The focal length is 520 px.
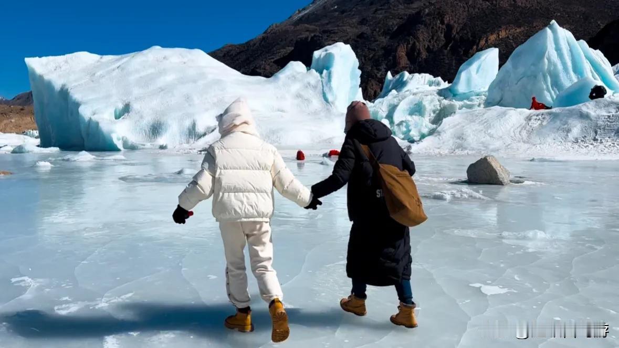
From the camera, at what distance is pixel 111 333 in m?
2.21

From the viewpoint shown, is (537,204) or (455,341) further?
(537,204)

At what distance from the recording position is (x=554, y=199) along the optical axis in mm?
5949

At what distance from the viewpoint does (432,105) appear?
2575cm

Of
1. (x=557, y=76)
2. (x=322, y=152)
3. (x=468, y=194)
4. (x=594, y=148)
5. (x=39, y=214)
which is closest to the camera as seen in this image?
(x=39, y=214)

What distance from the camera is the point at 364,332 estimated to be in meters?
2.21

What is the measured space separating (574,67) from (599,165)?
1170 centimetres

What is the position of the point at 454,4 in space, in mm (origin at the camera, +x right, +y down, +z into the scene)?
(22034, -25613, 79375)

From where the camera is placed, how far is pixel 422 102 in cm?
2584

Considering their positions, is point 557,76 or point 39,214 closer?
point 39,214

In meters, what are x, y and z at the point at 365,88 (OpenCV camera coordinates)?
(7.72, -11.69, 72.00)

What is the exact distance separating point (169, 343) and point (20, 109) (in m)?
62.1

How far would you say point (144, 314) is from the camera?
2.40 meters

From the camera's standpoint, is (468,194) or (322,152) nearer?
(468,194)

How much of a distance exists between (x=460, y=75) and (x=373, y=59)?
173 ft

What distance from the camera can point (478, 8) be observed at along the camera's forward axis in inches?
3113

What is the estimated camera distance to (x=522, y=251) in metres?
3.50

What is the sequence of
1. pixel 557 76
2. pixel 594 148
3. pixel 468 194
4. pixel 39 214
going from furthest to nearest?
pixel 557 76 → pixel 594 148 → pixel 468 194 → pixel 39 214

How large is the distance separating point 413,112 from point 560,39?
7.51m

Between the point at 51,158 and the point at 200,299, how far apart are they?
14.6 m

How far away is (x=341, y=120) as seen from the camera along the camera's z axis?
72.9 feet

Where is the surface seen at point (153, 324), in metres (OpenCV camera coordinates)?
(-0.69, 0.66, 2.29)

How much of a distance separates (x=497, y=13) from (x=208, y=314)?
82.8 m
